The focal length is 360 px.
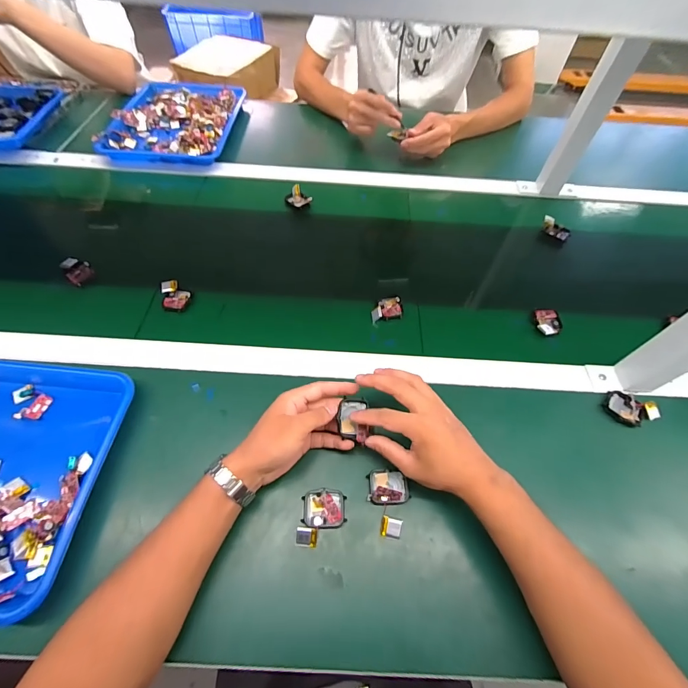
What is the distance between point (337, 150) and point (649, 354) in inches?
28.61

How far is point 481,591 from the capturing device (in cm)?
36.0

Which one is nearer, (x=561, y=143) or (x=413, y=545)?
(x=413, y=545)

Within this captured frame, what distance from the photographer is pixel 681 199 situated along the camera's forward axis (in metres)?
0.65

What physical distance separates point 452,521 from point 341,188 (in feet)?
1.91

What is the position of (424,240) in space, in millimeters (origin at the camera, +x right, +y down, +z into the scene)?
(230, -294, 1016)

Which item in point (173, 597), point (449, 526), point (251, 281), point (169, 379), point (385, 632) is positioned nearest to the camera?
point (173, 597)

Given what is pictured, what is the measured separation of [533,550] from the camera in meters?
0.32

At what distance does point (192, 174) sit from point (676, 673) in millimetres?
906

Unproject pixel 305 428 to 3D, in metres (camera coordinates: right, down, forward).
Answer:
(-0.040, 0.087, 0.370)

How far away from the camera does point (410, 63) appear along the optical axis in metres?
0.83

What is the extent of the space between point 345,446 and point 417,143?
612mm

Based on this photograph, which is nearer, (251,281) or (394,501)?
(394,501)

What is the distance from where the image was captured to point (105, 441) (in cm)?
39.8

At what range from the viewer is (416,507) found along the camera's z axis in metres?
0.40

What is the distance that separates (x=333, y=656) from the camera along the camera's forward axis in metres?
0.34

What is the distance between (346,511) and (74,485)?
292 millimetres

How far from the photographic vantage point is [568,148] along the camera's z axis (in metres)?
0.63

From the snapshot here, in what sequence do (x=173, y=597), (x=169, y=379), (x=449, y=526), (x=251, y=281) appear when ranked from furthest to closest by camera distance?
(x=251, y=281), (x=169, y=379), (x=449, y=526), (x=173, y=597)

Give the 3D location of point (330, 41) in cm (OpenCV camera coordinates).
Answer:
(-3.0, -68.9, 81.2)

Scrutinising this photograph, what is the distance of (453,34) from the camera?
2.545 ft

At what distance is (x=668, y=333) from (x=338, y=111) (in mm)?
768

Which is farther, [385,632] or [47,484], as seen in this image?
[47,484]
